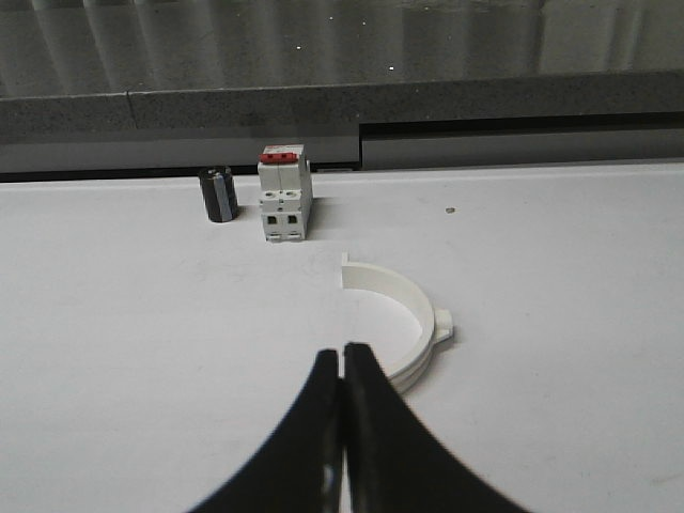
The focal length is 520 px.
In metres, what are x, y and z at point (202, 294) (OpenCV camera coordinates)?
(-0.103, 0.038, 0.401)

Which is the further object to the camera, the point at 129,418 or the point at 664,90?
the point at 664,90

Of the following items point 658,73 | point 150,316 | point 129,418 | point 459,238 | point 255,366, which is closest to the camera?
point 129,418

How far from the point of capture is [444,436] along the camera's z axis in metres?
0.282

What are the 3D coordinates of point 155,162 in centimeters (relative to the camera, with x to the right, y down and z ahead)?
(-20.3, -9.0, 58.5)

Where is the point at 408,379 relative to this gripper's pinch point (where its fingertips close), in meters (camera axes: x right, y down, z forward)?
(0.038, 0.047, 0.190)

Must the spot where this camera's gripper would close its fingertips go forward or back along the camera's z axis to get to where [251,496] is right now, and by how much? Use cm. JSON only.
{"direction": "back", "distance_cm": 5.3}

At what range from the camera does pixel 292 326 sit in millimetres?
364

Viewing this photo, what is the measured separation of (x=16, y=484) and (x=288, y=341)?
165mm

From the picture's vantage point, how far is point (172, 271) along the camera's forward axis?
0.429 meters

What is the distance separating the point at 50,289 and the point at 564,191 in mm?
455

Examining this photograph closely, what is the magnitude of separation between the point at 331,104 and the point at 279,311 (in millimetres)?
232

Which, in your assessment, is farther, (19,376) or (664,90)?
(664,90)

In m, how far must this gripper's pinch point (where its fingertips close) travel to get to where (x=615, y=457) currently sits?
0.215

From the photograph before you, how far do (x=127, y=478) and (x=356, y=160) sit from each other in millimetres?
385

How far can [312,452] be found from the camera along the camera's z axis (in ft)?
0.244

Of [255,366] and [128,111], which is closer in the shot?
[255,366]

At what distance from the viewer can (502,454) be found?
271 millimetres

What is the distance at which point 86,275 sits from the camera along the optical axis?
432 mm

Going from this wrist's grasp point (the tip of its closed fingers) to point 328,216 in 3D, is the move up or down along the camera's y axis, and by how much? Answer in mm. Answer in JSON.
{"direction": "up", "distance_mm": 58}

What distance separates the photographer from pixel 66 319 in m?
0.387

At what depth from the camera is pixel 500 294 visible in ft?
1.243

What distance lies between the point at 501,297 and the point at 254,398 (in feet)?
0.608

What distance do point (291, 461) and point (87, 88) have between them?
56.9 centimetres

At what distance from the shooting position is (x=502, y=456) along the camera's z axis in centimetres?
27.0

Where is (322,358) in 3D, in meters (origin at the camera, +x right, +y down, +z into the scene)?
(-0.003, 0.023, 0.105)

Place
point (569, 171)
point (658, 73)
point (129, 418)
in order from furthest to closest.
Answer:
point (569, 171) > point (658, 73) > point (129, 418)
